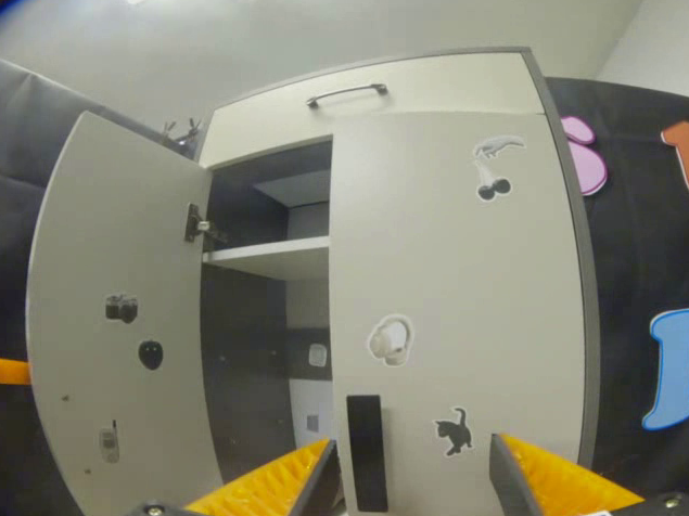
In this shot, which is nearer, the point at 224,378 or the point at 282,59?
the point at 224,378

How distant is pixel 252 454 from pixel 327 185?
54.8cm

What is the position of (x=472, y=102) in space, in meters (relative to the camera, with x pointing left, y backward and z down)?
(-0.147, -0.374, -0.225)

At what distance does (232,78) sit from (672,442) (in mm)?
2503

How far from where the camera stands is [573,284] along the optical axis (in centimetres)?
26.6

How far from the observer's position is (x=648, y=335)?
1.536 feet

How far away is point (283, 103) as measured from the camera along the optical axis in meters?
0.479

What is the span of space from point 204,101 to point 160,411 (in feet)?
6.876

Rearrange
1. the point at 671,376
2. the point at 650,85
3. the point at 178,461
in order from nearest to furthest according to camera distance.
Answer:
the point at 178,461 → the point at 671,376 → the point at 650,85

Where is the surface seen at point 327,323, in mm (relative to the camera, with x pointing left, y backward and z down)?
(36, -667, 143)

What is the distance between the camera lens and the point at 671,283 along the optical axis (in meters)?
0.461

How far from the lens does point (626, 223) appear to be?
0.524 meters

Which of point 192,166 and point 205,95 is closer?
point 192,166

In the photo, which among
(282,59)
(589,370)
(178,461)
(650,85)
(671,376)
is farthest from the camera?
(282,59)

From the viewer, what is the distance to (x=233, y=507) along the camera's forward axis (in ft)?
0.268

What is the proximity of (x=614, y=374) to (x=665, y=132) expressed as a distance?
65.0 centimetres

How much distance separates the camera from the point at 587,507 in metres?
0.059

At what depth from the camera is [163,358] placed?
373 millimetres

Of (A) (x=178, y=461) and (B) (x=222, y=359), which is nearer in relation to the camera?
(A) (x=178, y=461)

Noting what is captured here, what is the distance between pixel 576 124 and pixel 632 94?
0.793 feet

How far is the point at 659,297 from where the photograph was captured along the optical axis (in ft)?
1.541

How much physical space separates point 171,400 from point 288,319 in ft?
1.153

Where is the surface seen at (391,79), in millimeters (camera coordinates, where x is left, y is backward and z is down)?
(-52, -425, -283)
